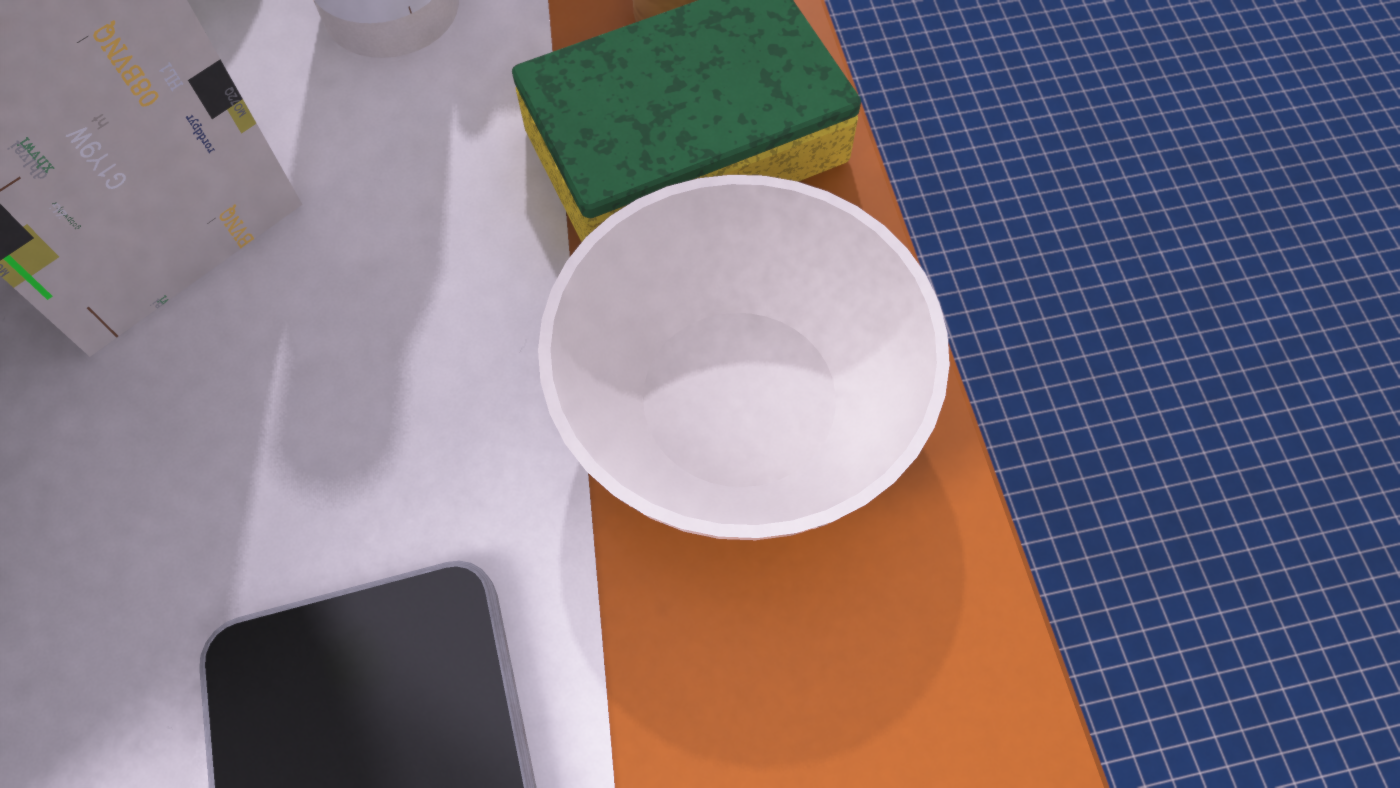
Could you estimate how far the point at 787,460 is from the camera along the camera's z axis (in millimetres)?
281

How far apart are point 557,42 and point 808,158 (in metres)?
0.10

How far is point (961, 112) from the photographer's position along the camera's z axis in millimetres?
1283

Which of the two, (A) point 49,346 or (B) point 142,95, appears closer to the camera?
(B) point 142,95

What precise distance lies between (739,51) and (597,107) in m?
0.04

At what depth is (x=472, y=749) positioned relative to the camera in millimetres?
246

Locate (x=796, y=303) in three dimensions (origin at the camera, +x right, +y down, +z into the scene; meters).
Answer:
(0.027, -0.025, 0.297)

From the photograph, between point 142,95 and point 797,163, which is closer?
point 142,95

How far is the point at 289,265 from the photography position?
31.2 centimetres

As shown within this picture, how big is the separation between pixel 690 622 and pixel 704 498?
3.1 centimetres

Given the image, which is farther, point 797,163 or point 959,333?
point 959,333

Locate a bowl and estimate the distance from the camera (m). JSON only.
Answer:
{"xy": [743, 356], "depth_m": 0.295}

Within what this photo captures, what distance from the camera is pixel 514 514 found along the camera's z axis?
0.915 feet

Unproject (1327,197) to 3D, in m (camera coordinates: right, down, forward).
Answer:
(0.714, -0.224, 1.229)

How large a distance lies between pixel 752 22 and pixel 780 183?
63mm

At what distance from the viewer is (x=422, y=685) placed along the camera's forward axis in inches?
9.92

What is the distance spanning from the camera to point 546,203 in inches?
12.63

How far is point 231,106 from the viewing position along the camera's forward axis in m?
0.28
